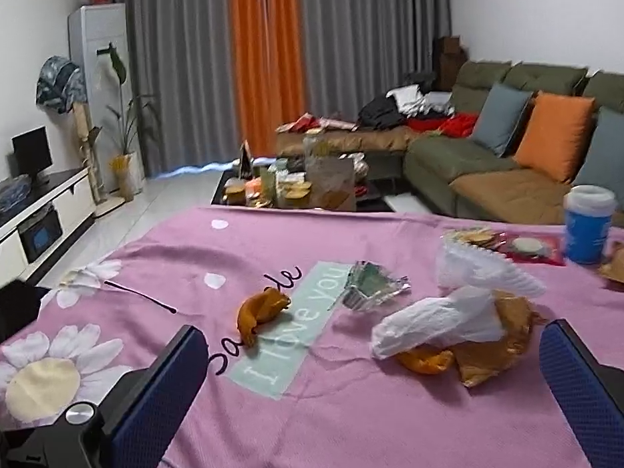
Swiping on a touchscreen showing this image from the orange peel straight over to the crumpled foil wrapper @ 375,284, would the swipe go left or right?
Right.
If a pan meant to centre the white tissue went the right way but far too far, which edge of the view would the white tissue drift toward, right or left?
Left.
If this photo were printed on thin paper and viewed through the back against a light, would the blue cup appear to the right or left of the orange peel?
Left.
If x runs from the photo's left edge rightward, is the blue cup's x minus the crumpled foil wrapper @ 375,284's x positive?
Yes.
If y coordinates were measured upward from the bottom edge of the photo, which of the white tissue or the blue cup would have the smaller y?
The white tissue.
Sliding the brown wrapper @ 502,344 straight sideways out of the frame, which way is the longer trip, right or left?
Left.
